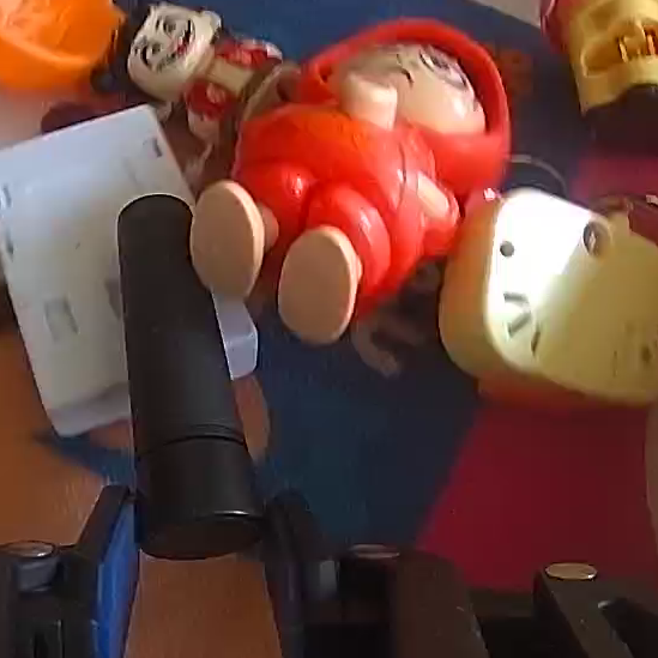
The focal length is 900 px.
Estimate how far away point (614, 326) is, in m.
0.176
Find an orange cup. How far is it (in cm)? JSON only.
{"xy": [43, 11], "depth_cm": 24.6}
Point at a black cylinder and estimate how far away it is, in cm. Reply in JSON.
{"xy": [181, 352], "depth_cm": 15.9}
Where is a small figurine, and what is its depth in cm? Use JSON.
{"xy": [187, 53], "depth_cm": 22.6}
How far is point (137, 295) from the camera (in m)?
0.179
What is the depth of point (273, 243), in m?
0.175
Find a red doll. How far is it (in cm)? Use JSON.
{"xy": [367, 161], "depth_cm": 17.5}
